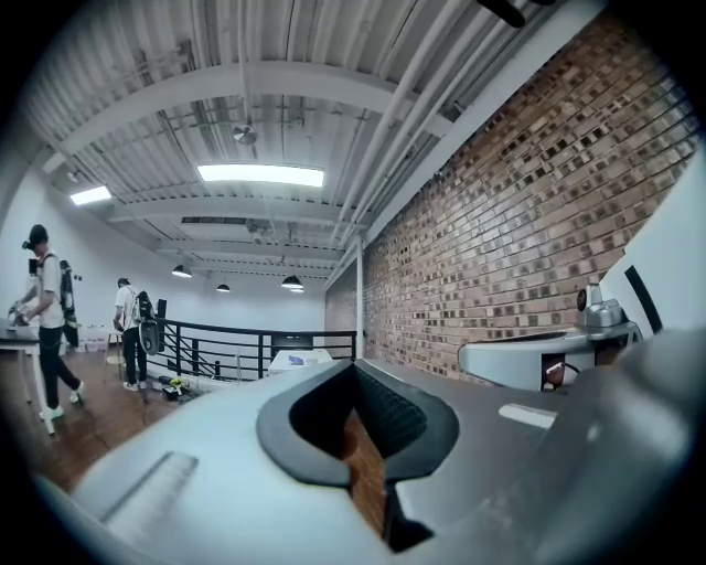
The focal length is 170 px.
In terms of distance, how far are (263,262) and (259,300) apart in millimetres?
1601

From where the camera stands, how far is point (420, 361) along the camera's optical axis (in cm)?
129.8

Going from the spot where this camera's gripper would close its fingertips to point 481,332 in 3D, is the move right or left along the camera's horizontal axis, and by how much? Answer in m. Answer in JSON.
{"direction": "right", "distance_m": 0.738}

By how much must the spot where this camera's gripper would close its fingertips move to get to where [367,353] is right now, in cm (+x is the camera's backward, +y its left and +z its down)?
(-230.5, -21.9, 106.4)

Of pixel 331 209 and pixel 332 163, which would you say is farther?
pixel 331 209

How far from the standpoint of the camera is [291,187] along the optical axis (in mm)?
2198

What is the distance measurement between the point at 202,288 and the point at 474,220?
8247 millimetres

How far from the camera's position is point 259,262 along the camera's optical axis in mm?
5577

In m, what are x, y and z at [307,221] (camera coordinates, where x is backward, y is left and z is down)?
(-2.538, 0.732, -0.949)

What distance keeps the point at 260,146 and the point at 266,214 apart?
102.9 centimetres

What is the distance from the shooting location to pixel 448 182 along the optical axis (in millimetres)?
1087

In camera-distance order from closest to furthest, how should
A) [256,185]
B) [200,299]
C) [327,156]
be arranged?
[327,156] < [256,185] < [200,299]

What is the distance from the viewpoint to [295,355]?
5.746 ft

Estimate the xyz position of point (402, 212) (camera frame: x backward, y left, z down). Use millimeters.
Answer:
(-1763, -552, -767)

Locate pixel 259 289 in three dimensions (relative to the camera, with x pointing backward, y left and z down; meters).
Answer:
(-6.239, 3.767, 0.373)

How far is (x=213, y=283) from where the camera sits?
562.8cm

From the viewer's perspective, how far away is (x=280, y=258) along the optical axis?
4.119 meters

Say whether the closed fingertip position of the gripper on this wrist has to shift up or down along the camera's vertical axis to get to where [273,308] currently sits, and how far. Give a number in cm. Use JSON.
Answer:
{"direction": "down", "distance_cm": 105.9}

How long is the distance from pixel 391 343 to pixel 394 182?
214.9 cm

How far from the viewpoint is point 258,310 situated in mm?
6017

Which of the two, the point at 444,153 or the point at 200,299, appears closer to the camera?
the point at 444,153

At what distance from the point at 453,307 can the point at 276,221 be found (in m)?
3.269

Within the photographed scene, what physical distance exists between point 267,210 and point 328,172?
0.986m

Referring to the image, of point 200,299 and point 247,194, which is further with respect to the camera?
point 200,299

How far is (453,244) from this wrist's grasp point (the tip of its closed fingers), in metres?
1.230

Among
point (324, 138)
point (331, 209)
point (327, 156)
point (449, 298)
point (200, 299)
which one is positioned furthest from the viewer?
point (200, 299)

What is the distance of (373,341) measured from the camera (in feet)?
7.530
